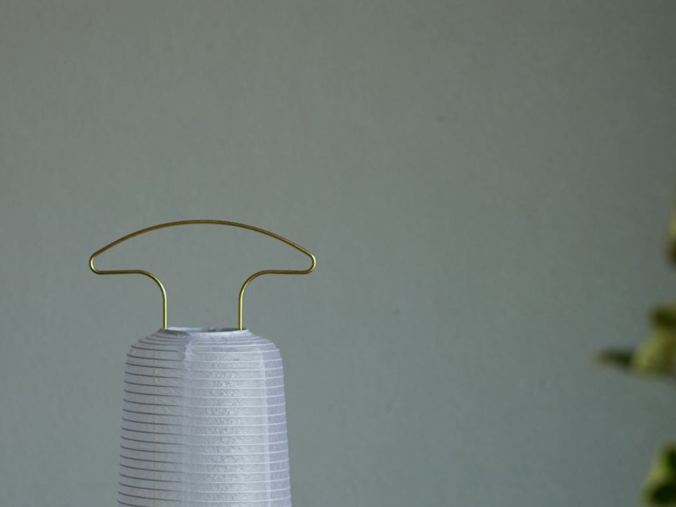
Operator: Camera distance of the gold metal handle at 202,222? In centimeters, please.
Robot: 142.2 centimeters
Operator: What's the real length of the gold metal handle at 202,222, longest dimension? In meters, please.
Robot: 0.172 meters
